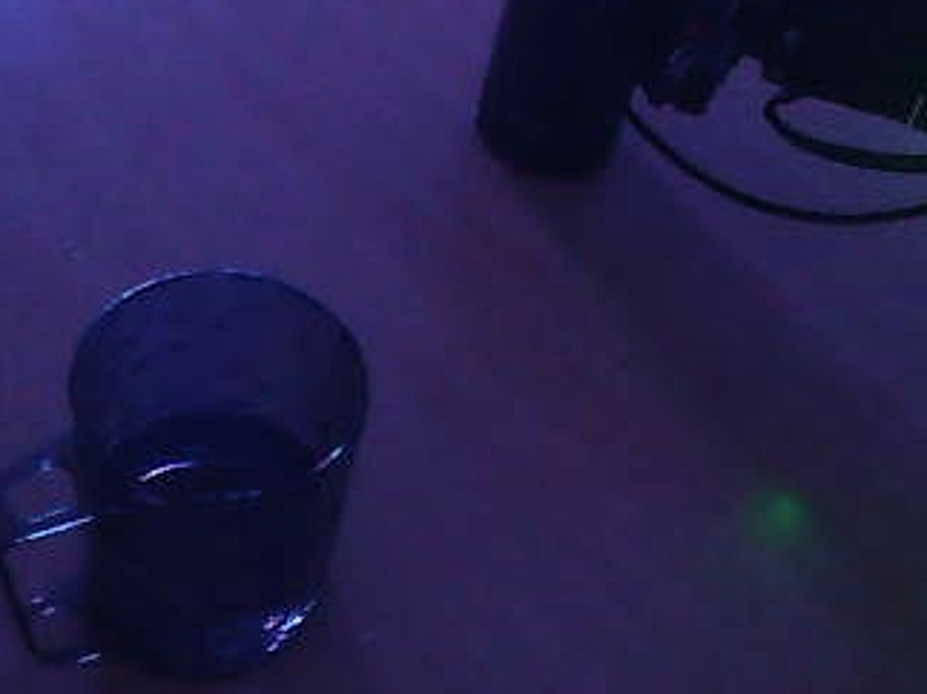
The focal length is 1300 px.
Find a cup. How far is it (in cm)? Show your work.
Location: (219, 388)
Endpoints: (117, 651), (214, 270)
Span in the image = sqrt((214 - 117)^2 + (651 - 270)^2) = 393 px
Physical span ≈ 11.7 cm
Distance = focal length * physical span / span in the image = 1300 * 11.7 / 393 = 38.7 cm
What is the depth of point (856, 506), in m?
0.475
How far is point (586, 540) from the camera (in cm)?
44.4
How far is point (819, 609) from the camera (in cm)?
44.2
